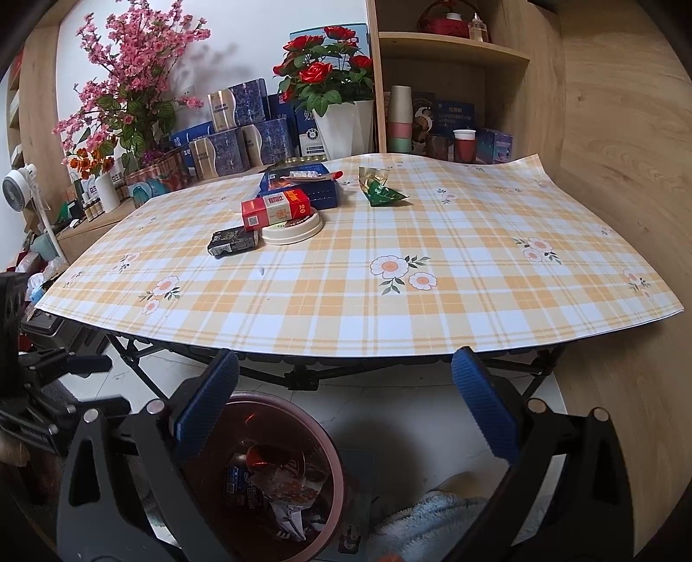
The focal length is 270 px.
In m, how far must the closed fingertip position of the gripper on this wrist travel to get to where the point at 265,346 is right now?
0.096

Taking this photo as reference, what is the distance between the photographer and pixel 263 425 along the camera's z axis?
348 millimetres

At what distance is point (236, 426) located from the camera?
1.127ft

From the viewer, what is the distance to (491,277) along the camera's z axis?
0.788 ft

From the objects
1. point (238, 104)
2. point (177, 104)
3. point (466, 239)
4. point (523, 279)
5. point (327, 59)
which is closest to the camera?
point (523, 279)

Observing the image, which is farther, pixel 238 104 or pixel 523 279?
pixel 238 104

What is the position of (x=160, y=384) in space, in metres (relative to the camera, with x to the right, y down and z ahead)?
(-0.628, 0.362, 0.685)

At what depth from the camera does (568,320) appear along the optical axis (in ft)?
0.592

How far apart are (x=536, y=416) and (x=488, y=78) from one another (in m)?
1.049

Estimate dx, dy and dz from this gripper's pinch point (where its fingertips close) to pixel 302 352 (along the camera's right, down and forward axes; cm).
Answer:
(-3.4, 1.9, 6.2)

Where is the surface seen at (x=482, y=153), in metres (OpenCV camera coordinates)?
(0.445, -0.404, 0.720)

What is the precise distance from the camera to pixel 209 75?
0.776 metres

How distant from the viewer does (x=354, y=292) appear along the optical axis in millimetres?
241

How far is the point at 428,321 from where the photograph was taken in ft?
0.673

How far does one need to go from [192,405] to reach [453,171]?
619 millimetres

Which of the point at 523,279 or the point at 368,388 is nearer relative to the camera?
the point at 523,279

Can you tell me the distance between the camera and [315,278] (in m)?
0.264

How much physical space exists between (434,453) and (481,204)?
552 mm

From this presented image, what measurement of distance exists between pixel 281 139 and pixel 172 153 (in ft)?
1.385

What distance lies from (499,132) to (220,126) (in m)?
0.947

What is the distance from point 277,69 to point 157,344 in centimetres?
68.5

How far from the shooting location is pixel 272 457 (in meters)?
0.362

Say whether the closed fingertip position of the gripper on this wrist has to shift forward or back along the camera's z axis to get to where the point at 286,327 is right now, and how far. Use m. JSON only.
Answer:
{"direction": "forward", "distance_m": 0.084}

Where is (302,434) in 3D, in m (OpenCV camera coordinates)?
(-0.061, 0.218, 0.319)

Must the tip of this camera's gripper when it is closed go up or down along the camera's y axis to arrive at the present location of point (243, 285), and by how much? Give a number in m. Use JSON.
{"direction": "up", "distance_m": 0.028}

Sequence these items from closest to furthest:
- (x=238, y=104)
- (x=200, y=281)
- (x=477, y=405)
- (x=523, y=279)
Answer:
(x=477, y=405), (x=523, y=279), (x=200, y=281), (x=238, y=104)

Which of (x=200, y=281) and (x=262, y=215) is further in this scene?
(x=262, y=215)
